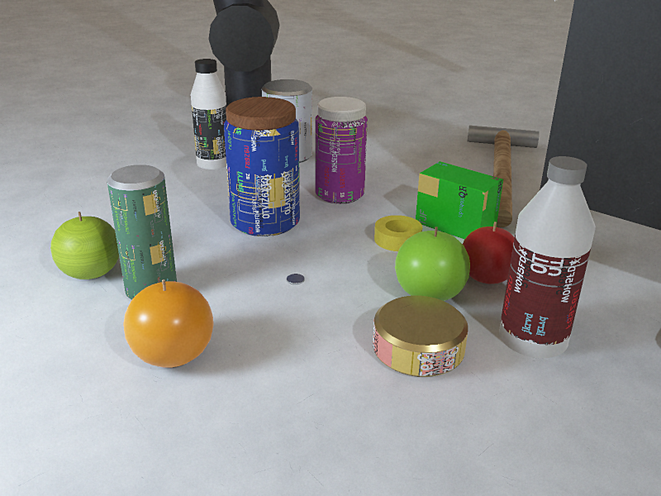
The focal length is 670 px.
<question>Of the box seen at (457, 199) and the hammer seen at (503, 159), is the latter farther from the camera? Answer yes or no.</question>
<answer>Yes.</answer>
<question>In terms of distance from the camera, by what margin does the point at (401, 277) exceed the can seen at (420, 336) (millimeters)? Reply in plain English.</question>
<answer>It's 89 mm deeper.</answer>
<question>How far back from the lens is the point at (289, 169) (millimeters)? Reply in plain English.</question>
<answer>It's roughly 782 mm from the lens.</answer>
